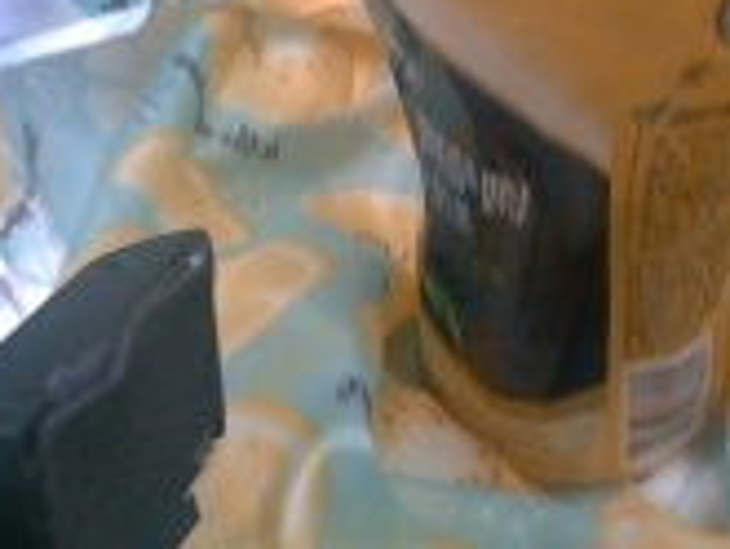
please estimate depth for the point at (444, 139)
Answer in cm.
12 centimetres
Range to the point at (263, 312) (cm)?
17 centimetres
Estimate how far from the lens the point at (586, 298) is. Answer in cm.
13 centimetres
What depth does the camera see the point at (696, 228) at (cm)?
12 centimetres
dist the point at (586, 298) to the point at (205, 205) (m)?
0.09 metres
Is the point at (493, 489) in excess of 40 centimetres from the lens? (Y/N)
N
